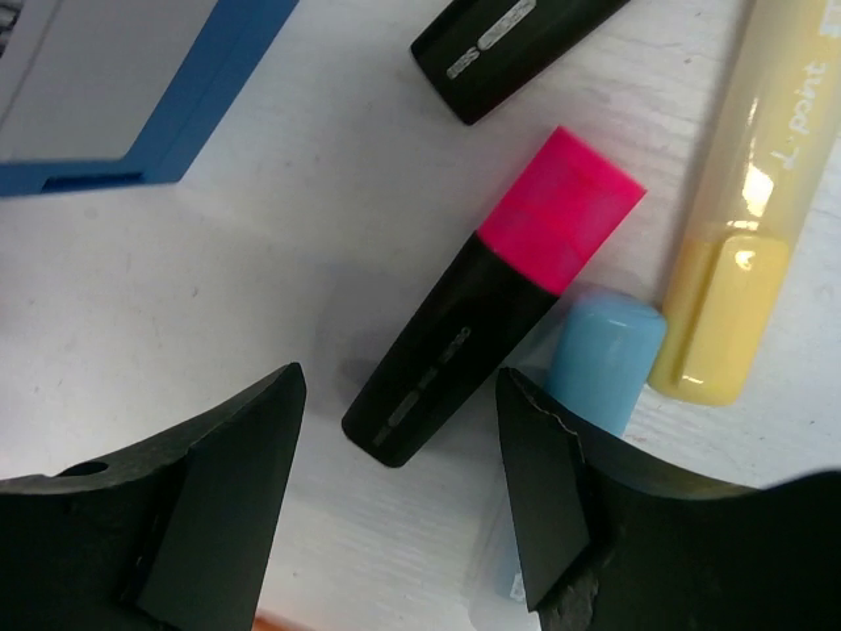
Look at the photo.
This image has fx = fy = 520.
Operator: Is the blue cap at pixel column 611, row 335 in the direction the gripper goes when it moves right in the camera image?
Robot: yes
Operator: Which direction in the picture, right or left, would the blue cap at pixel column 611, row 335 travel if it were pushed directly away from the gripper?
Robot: right
